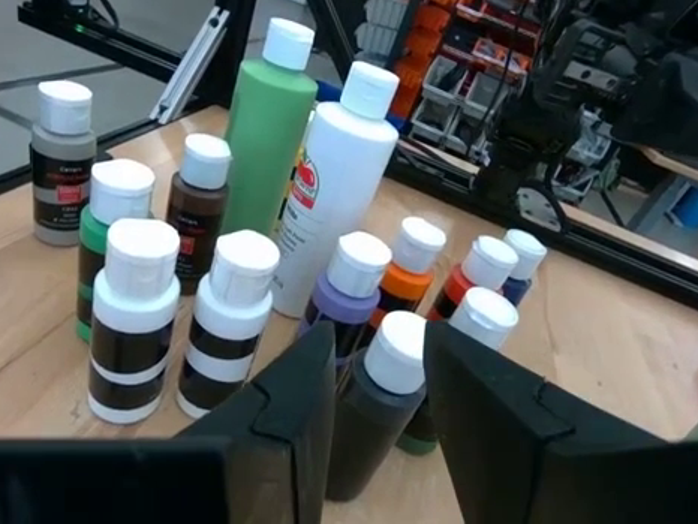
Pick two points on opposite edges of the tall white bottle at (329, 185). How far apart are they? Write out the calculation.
Actual size ≈ 16.5 cm
Opposite edges: (277, 312), (379, 67)
Size in pixels = √((379 - 277)² + (312 - 67)²) = 265 px
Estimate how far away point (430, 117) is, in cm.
223.4
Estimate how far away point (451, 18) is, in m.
2.206
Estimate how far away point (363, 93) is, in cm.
26.1
